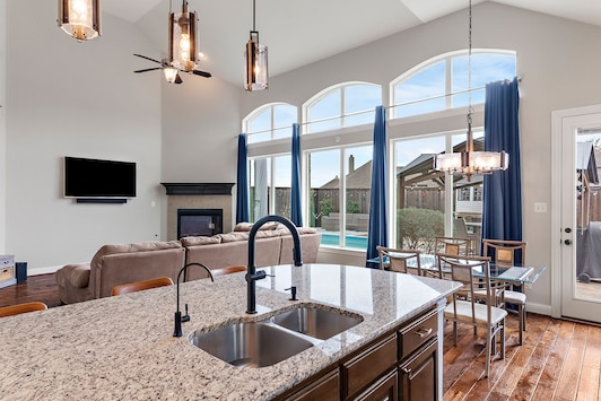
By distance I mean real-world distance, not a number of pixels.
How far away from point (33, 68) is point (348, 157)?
238 inches

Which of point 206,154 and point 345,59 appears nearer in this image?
point 345,59

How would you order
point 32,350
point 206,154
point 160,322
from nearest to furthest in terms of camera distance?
point 32,350
point 160,322
point 206,154

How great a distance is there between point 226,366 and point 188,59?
2.15 meters

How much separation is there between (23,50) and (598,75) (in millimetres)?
8704

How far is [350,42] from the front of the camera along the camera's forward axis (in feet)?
20.3

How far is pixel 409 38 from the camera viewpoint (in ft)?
18.7

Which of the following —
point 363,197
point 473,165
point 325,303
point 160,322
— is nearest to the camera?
point 160,322

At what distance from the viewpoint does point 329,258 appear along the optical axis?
22.2 ft

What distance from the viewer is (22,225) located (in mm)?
6168

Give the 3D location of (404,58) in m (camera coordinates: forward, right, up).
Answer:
(5.77, 1.66, 2.28)

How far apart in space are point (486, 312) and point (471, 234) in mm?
2263

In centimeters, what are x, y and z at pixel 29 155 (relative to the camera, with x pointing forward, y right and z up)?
(627, -495, 83)

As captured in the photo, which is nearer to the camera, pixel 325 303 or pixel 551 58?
pixel 325 303

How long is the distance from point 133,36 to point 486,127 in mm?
7295

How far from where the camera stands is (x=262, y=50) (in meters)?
2.62

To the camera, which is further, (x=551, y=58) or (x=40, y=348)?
(x=551, y=58)

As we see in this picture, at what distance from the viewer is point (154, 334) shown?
1.27 metres

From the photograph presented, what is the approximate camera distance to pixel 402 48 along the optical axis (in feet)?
19.0

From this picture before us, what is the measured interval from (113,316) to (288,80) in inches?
266

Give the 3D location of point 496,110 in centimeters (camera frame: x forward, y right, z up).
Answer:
(474, 254, 117)

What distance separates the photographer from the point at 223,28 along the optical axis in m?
6.56

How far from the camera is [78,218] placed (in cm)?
691
